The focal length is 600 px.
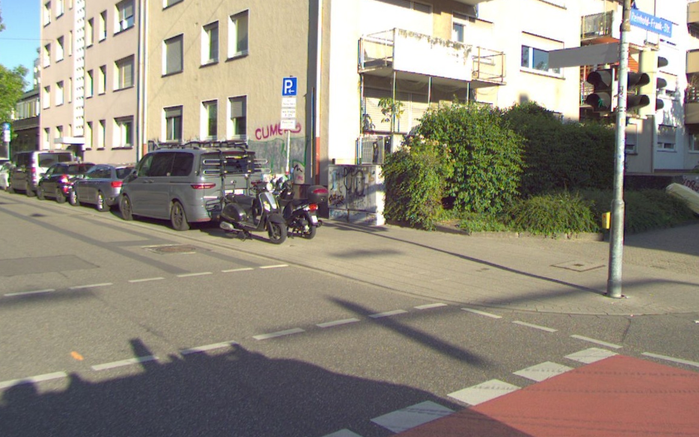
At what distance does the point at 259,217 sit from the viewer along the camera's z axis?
1182cm

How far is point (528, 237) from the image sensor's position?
12.3 m

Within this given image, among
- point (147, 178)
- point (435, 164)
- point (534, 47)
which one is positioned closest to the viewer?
point (435, 164)

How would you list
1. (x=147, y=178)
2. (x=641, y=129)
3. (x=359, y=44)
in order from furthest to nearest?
(x=641, y=129)
(x=359, y=44)
(x=147, y=178)

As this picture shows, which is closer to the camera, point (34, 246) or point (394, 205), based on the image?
point (34, 246)

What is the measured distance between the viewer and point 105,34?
30.4 metres

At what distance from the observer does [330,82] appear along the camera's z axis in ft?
52.9

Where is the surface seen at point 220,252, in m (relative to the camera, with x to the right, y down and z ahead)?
(-2.24, 0.56, 10.54)

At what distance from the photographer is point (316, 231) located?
1307 centimetres

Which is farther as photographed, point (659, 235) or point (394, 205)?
point (394, 205)

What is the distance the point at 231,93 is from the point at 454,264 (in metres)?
13.3

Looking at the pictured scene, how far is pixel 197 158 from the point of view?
13.4 m

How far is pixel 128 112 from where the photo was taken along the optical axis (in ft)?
92.0

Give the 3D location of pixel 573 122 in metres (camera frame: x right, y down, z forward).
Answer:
(6.26, -2.58, 16.41)

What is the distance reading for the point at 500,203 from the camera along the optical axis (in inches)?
574

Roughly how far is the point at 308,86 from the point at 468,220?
6573 millimetres

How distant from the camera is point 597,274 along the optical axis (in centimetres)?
880

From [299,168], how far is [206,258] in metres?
8.00

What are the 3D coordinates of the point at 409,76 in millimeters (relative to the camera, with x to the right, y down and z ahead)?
(1835, -4161, 17909)

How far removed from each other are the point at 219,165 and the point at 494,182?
647cm

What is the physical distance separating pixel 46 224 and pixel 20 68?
111 ft

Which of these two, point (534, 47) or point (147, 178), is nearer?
point (147, 178)

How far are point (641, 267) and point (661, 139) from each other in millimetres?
24196
